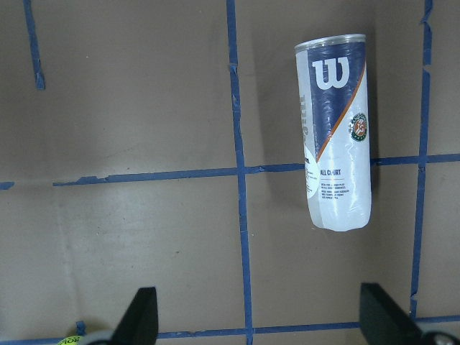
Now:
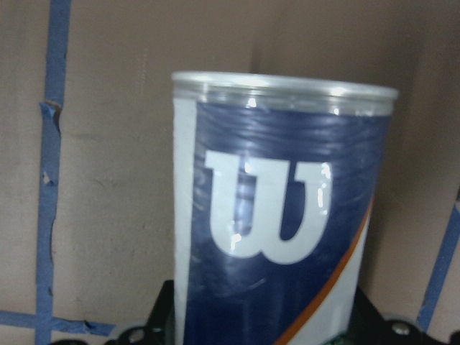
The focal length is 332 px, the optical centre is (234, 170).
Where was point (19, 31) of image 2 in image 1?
[216, 37]
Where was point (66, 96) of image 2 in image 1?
[238, 60]
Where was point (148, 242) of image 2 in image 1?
[283, 119]
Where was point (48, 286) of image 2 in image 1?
[241, 150]
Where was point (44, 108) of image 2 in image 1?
[230, 67]
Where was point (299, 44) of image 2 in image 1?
[333, 12]
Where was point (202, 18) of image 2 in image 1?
[289, 12]
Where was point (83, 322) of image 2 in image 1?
[259, 166]
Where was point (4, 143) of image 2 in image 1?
[215, 86]
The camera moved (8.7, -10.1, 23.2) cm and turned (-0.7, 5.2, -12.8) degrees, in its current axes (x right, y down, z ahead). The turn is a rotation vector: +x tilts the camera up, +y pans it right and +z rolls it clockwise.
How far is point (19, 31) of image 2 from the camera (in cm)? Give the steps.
Match in image 1: (216, 37)
Lens distortion: small
With the camera's turn undone = (216, 37) rotated by (0.7, -5.2, 12.8) degrees = (216, 28)
Shift in x = 216 - 19 = 197 px
Pixels from centre = 216 - 234 = -18 px
Depth = (focal length * move right - pixels from centre * move ahead) / shift = (332 * 8.7 - (-18) * 23.2) / 197 = (2888.4 - (-417.6)) / 197 = 3306 / 197 = 16.8 cm
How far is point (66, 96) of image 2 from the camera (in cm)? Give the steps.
Match in image 1: (238, 60)
Lens distortion: small
With the camera's turn undone = (238, 60) rotated by (0.7, -5.2, 12.8) degrees = (233, 56)
Shift in x = 233 - 66 = 167 px
Pixels from centre = 233 - 234 = -1 px
Depth = (focal length * move right - pixels from centre * move ahead) / shift = (332 * 8.7 - (-1) * 23.2) / 167 = (2888.4 - (-23.2)) / 167 = 2911.6 / 167 = 17.4 cm
